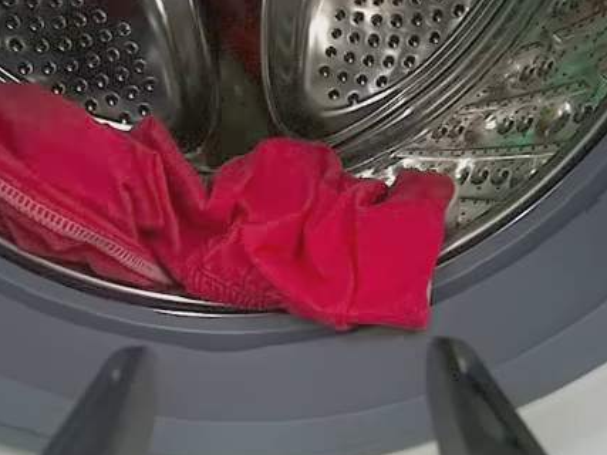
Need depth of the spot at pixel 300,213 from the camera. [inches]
Depth: 10.8 in.

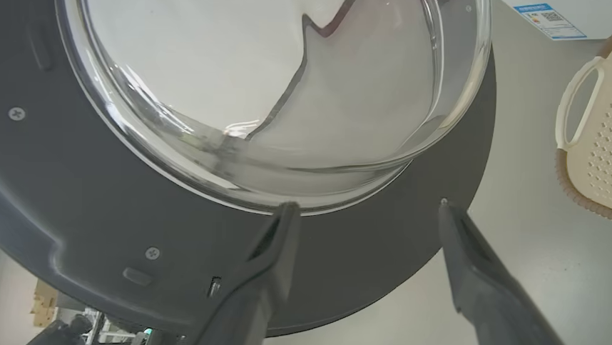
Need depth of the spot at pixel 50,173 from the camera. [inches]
Depth: 7.9 in.

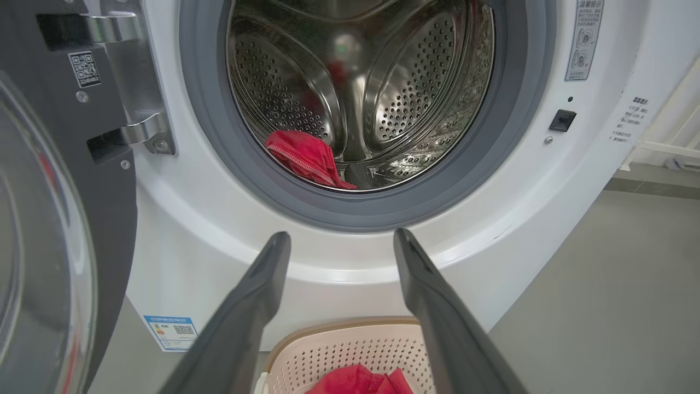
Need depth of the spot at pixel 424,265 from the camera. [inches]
Depth: 3.3 in.

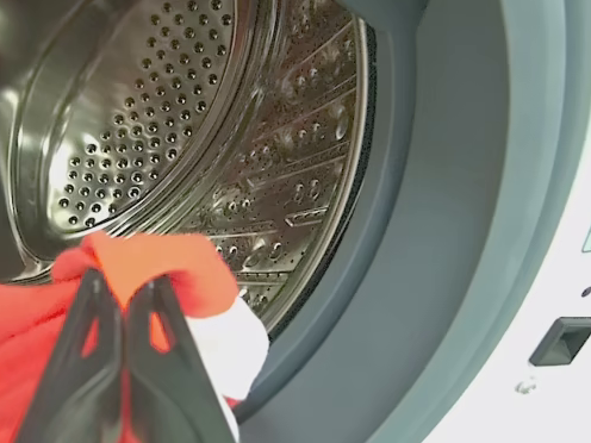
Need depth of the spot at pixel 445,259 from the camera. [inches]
Depth: 8.1 in.

